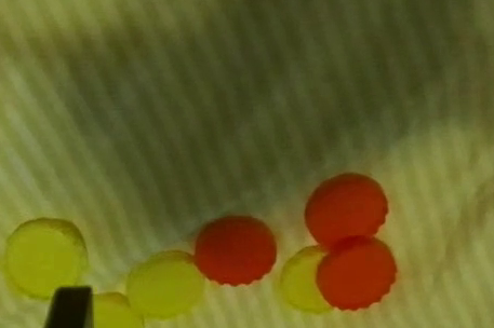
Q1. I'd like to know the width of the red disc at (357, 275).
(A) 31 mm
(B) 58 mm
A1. A

